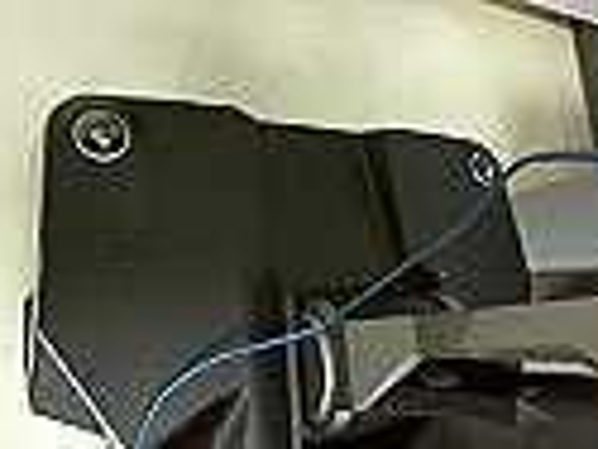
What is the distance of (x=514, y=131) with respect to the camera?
1166 mm

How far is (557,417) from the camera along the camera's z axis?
0.232 metres

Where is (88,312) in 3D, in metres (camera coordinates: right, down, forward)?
(-0.194, 0.082, 0.403)

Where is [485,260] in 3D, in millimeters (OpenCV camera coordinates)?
(267, 51, 618)

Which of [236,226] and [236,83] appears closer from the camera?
[236,226]

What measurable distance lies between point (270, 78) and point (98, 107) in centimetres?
49.2

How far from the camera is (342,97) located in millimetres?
950

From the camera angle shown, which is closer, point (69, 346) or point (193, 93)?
point (69, 346)

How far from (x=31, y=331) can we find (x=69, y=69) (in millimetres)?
507

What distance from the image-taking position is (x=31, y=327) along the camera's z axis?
1.280ft

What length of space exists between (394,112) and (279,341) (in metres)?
0.732

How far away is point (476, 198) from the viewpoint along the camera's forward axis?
64.0cm

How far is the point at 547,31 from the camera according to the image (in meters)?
1.313

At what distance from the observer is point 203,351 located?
0.422 m

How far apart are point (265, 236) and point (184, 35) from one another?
1.763 feet

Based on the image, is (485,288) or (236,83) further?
(236,83)

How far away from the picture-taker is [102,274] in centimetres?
41.7

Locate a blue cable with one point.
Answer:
(380, 284)
